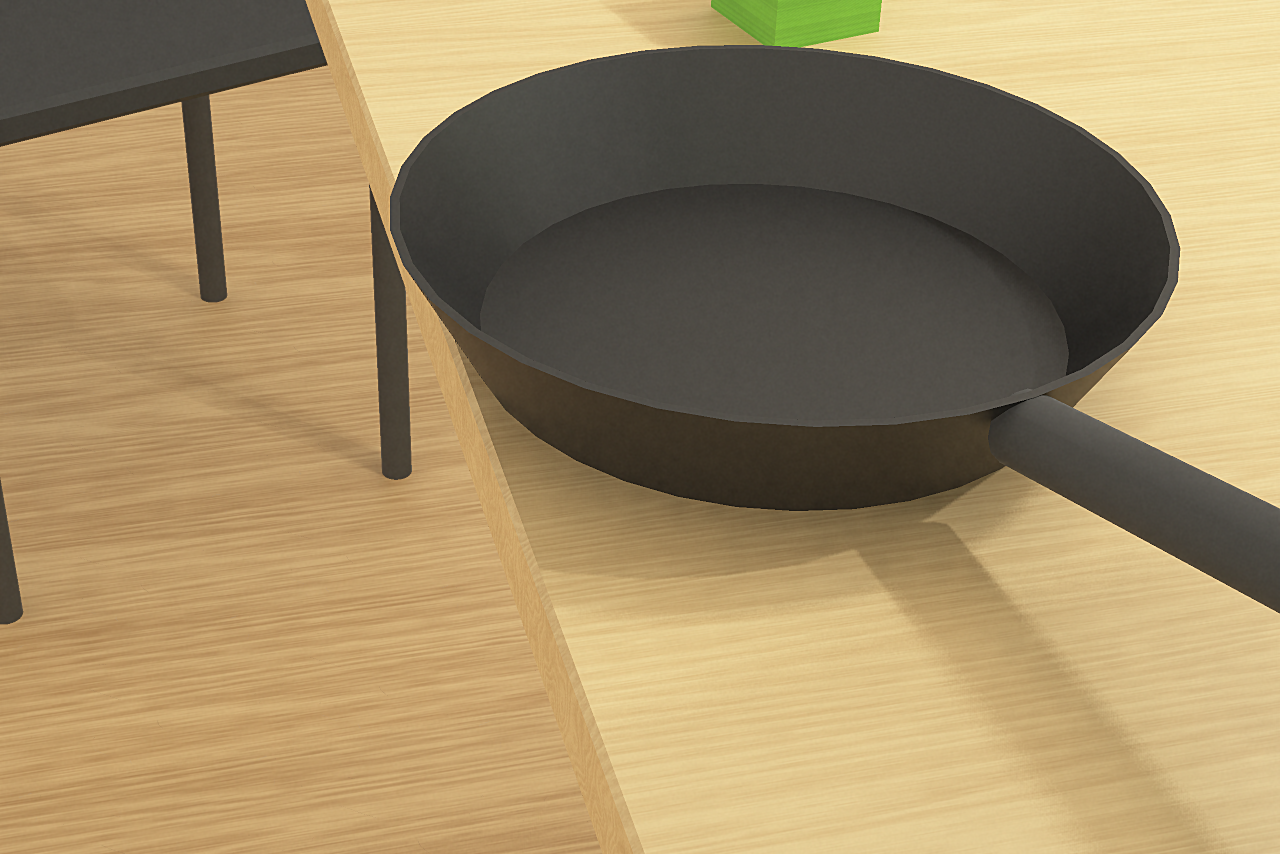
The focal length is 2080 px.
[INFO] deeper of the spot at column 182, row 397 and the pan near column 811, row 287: the spot at column 182, row 397
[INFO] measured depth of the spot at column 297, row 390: 2.05 meters
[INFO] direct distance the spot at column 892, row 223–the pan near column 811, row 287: 0.05 meters
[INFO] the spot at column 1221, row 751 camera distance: 0.51 meters
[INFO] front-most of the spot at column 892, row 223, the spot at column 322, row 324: the spot at column 892, row 223
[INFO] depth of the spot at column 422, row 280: 0.59 meters
